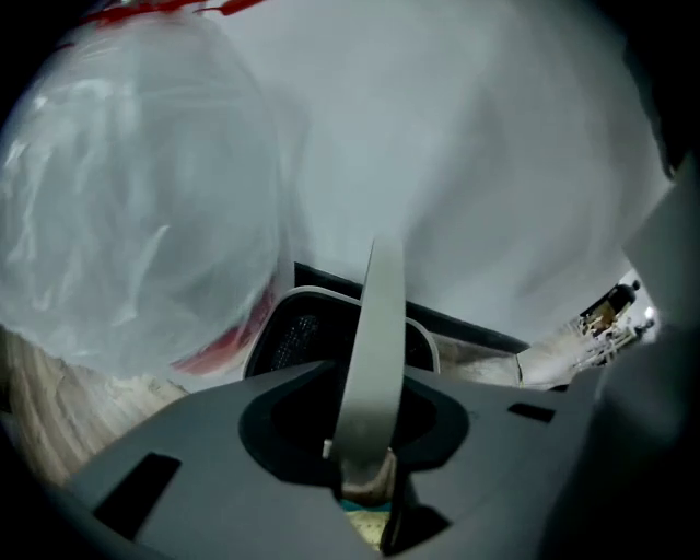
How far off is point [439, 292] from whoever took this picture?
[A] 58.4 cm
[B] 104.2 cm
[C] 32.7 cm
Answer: C
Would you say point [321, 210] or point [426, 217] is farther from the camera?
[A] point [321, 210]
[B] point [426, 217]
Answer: A
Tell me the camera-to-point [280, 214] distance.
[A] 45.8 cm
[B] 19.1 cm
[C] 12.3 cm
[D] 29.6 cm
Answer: D
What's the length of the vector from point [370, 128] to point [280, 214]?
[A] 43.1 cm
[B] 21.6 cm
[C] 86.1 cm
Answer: B
